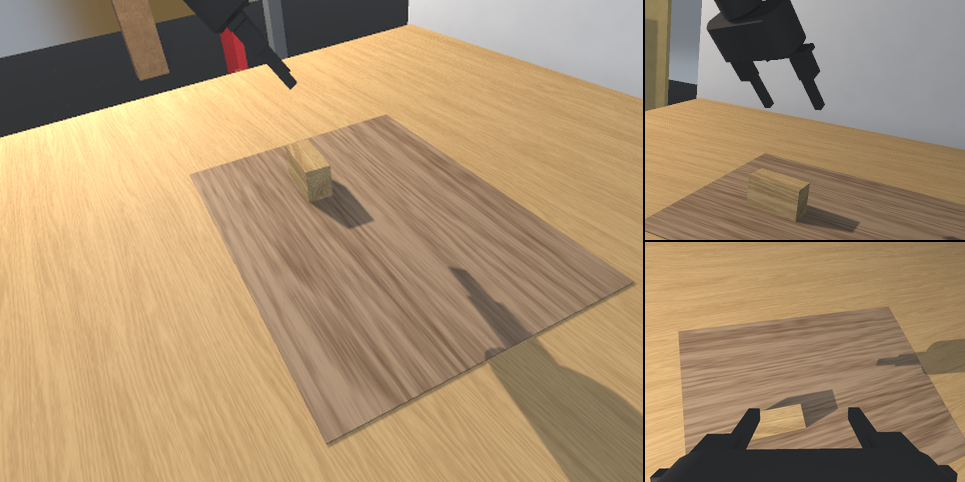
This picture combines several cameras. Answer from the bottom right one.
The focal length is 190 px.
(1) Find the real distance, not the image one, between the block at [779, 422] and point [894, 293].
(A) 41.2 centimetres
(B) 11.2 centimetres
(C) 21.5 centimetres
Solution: A
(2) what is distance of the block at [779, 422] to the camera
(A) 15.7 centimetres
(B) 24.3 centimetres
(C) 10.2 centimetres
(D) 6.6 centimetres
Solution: B
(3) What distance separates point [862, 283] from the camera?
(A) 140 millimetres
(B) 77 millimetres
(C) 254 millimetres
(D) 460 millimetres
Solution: D
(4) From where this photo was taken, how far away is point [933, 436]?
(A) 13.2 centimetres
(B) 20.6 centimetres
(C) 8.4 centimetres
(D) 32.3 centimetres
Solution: D
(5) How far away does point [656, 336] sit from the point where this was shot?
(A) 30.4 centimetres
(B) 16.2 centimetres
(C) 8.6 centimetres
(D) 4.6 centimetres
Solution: A
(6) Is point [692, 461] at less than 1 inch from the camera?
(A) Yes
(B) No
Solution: B
